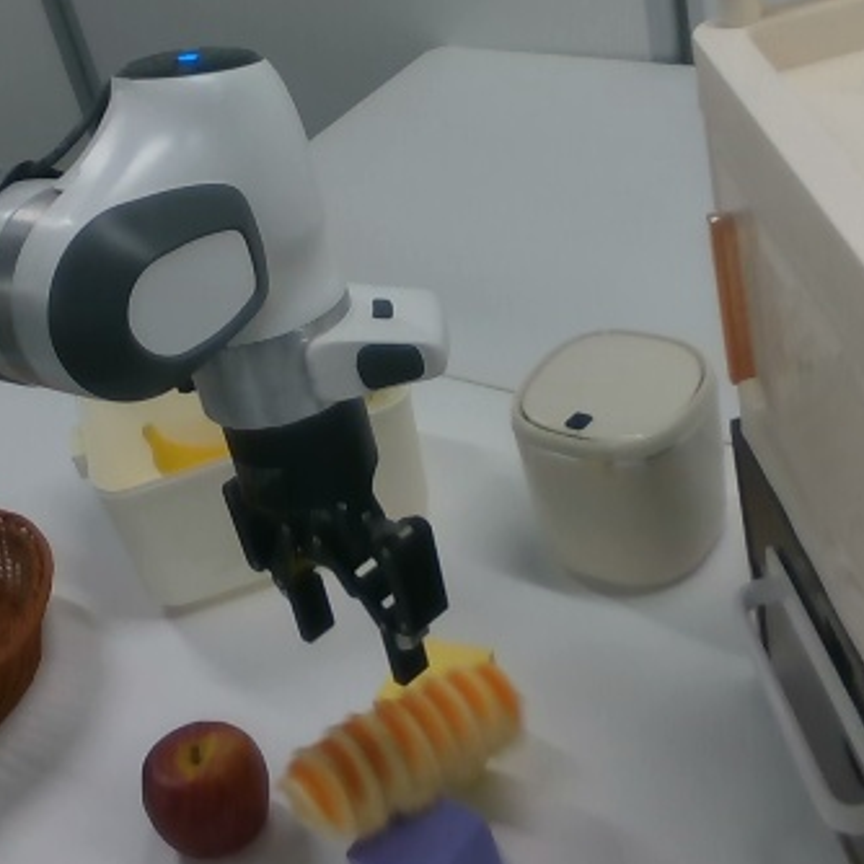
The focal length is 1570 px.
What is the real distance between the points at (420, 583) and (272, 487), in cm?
9.0
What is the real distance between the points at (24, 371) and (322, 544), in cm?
19.9
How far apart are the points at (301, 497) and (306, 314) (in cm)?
10.0
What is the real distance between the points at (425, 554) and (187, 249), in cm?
22.1
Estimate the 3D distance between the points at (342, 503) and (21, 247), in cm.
22.1
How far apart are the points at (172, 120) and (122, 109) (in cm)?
2.4
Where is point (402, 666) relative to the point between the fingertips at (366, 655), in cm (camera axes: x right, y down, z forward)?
2.0, -0.2, -3.9
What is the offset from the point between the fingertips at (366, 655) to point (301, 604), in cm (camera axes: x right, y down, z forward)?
-3.7, -2.7, 0.9
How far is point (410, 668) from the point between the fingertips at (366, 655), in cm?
4.9
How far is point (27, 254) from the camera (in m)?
0.66
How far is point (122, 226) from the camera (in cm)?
65.8
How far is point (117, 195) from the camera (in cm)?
66.8
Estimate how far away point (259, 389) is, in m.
0.75
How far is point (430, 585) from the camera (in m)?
0.81
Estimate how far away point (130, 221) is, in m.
0.66
